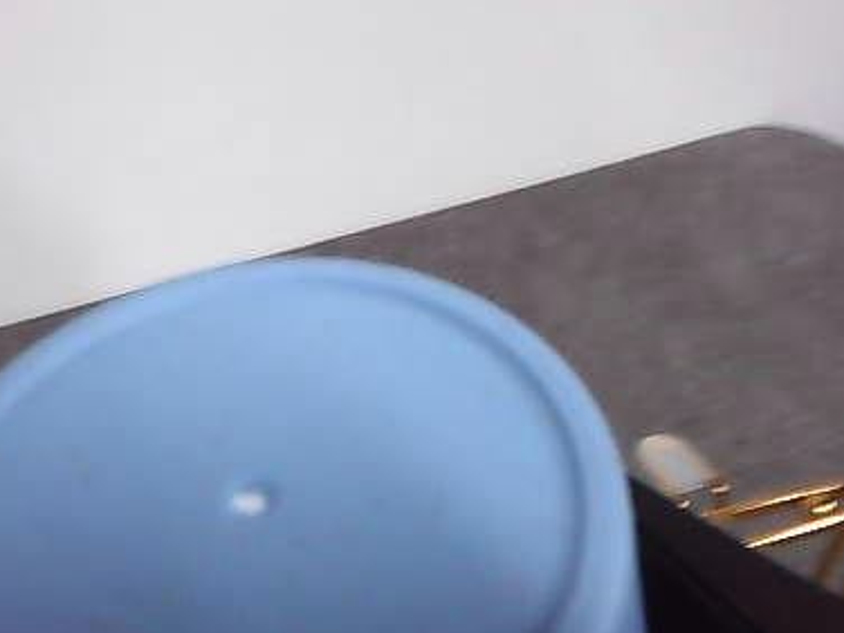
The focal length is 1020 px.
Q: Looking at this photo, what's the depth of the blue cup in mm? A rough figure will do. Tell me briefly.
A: 71 millimetres or so.
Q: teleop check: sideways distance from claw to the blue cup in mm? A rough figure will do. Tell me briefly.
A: 3 millimetres to the left, more or less.
